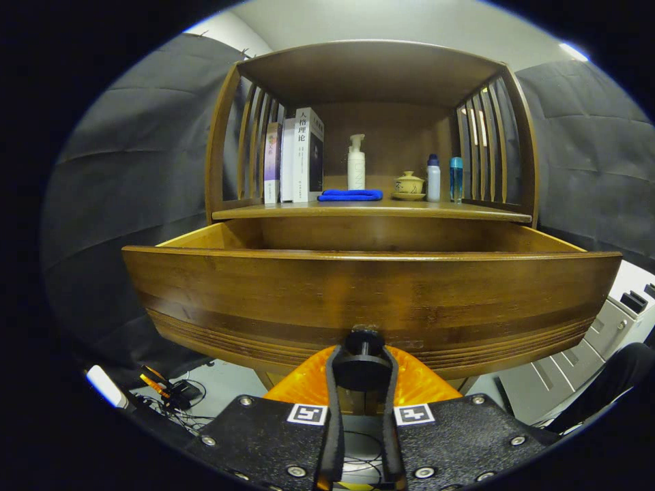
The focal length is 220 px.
straight-line distance the white pump bottle @ x=356, y=164 to the small lidded ceramic pot @ x=409, y=185 (cm)	14.2
less depth (the countertop @ x=372, y=211 vs the white pump bottle @ x=356, y=164)	countertop
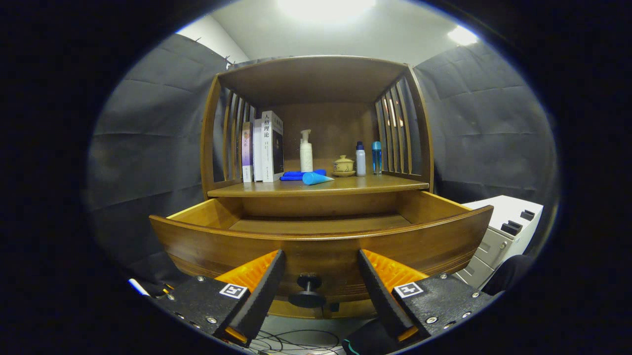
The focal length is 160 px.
straight-line distance the open drawer @ x=321, y=246 to the point at x=334, y=246 (cm)	1.3
less depth (the point at x=204, y=191 vs the point at x=286, y=151)	point at x=204, y=191
